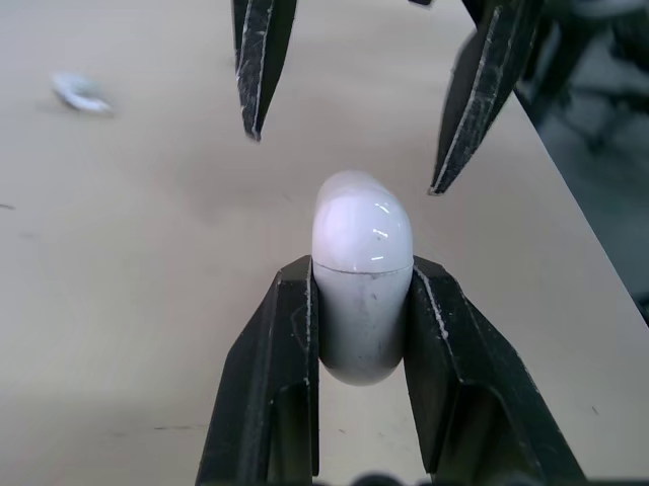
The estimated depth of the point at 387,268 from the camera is 2.9 inches.
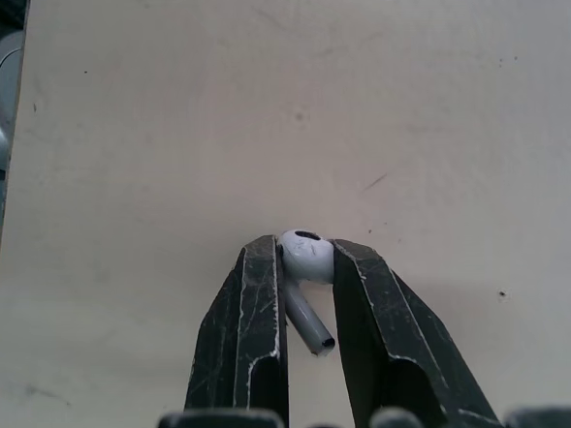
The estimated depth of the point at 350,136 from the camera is 4.1 inches.
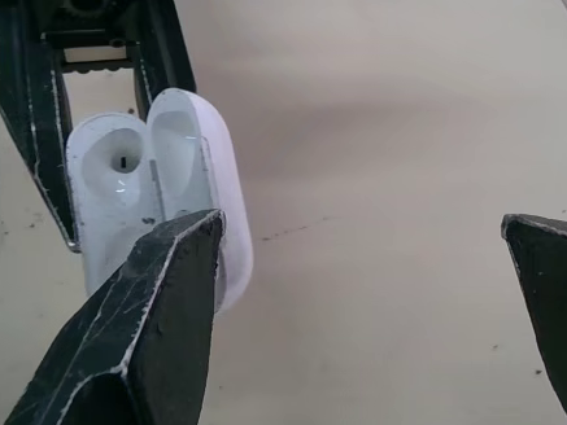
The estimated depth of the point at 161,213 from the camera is 4.7 inches.
